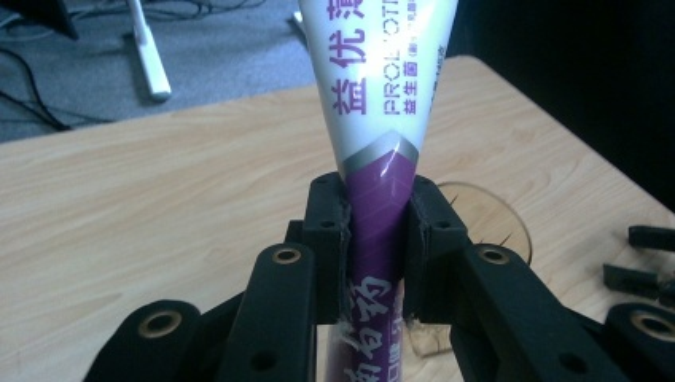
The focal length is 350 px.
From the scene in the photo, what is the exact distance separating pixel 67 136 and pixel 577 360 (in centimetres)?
43.1

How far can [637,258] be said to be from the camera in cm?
36.0

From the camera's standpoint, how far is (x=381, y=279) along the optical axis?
0.298ft

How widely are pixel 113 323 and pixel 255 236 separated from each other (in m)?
0.12

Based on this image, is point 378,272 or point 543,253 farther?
point 543,253

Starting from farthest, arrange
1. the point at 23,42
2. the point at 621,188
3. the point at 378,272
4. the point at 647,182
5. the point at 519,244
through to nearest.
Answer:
1. the point at 23,42
2. the point at 647,182
3. the point at 621,188
4. the point at 519,244
5. the point at 378,272

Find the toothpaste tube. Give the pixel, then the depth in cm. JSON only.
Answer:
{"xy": [381, 159], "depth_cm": 8.5}

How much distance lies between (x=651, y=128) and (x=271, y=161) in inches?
47.48

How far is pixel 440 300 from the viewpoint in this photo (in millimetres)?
81

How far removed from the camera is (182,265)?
279mm

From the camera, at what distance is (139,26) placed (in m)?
1.34

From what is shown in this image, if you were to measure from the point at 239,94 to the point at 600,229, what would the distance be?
1.24 m

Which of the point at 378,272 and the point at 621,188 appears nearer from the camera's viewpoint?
the point at 378,272

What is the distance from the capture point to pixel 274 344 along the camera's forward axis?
0.05m

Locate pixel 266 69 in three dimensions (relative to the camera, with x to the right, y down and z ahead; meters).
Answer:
(-0.303, -0.521, 1.470)

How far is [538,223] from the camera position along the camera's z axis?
1.213 ft

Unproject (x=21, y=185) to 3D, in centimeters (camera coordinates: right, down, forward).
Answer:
(-27.7, -0.5, 30.1)

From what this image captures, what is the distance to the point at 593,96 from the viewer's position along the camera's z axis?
1.12 meters
